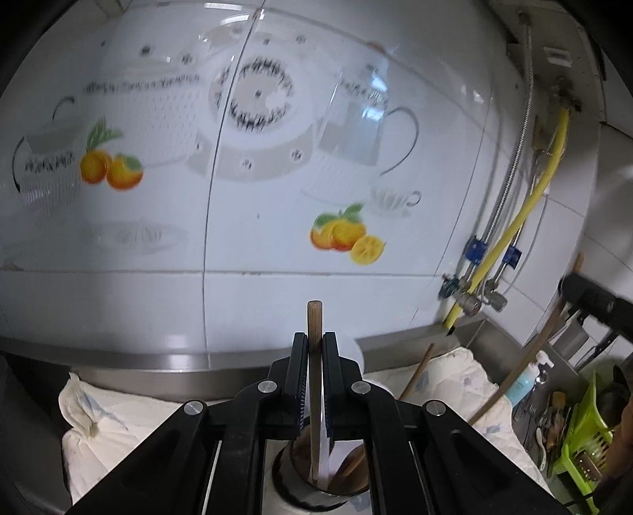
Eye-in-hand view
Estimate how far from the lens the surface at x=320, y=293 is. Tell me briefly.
From the lens, the surface at x=320, y=293 is about 0.283 m away.
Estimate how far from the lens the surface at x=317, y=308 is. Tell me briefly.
From the lens, the surface at x=317, y=308 is about 0.118 m away.
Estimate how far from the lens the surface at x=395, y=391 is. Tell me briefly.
From the lens, the surface at x=395, y=391 is about 0.382 m away.
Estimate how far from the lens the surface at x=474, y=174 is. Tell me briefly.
From the lens, the surface at x=474, y=174 is about 0.287 m away.
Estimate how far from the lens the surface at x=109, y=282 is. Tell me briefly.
From the lens, the surface at x=109, y=282 is about 0.171 m away.
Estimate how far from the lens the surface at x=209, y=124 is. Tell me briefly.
From the lens, the surface at x=209, y=124 is about 0.149 m away.
